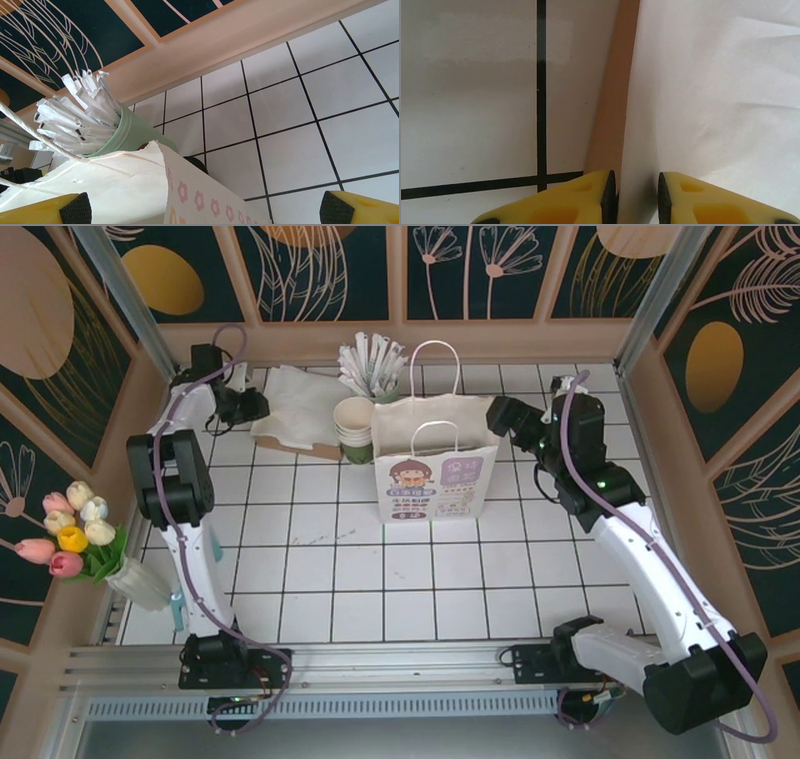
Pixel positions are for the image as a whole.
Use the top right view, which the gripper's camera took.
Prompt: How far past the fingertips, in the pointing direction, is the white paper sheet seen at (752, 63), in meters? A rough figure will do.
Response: Approximately 0.09 meters.

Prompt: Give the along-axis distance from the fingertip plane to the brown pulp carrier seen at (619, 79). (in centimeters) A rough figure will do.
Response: It's 6 centimeters.

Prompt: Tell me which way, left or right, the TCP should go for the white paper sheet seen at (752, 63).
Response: Right, that's it.

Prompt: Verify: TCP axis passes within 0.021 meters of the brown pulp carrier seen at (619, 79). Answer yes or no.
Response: yes

